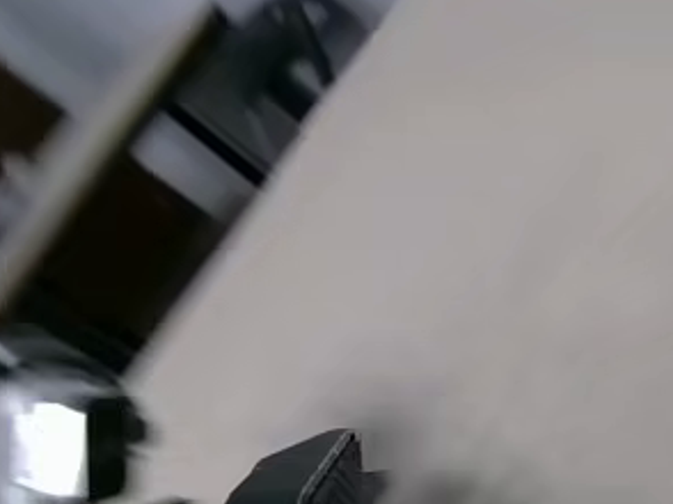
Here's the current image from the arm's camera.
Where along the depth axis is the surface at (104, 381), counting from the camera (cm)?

34.2 centimetres

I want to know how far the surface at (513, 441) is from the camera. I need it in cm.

31.9 centimetres

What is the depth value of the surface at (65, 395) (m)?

0.323 metres

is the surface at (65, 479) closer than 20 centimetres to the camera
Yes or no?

No

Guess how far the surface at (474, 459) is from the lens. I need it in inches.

13.0 inches

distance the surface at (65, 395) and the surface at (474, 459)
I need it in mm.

149 millimetres

